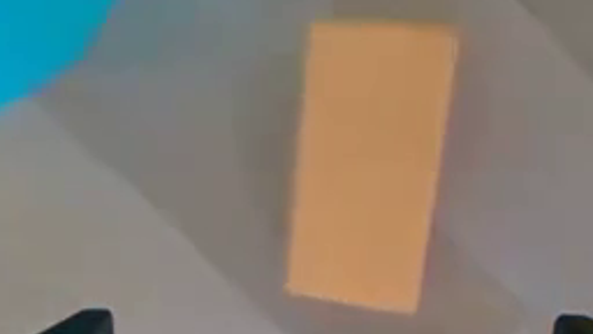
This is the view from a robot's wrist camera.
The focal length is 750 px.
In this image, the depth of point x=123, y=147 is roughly 18.5 cm.
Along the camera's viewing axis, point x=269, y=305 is 18.7 cm out.
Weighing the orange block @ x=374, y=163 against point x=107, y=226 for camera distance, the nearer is the orange block @ x=374, y=163.
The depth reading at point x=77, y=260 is 19.6 cm.
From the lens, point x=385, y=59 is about 15.6 cm away.
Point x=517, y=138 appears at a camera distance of 16.3 cm.
